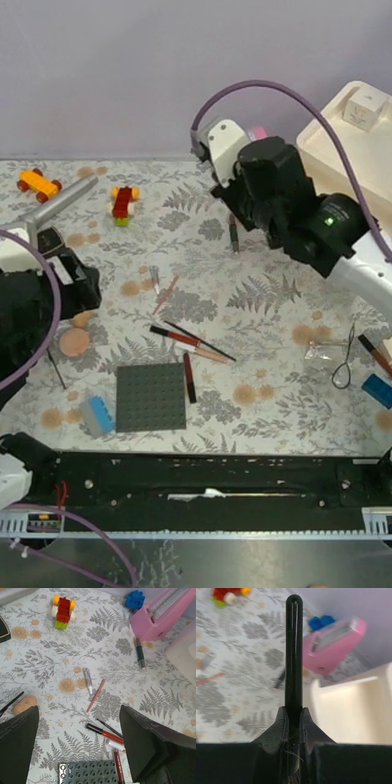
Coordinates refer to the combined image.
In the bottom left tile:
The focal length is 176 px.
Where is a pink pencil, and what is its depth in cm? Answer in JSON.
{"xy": [96, 695], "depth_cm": 44.6}
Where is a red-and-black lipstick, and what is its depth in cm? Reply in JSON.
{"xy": [107, 732], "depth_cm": 40.8}
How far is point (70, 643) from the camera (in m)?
0.482
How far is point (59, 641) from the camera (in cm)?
47.3
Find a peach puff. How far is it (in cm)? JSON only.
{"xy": [24, 703], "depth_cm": 35.4}
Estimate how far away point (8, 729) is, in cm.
9.1
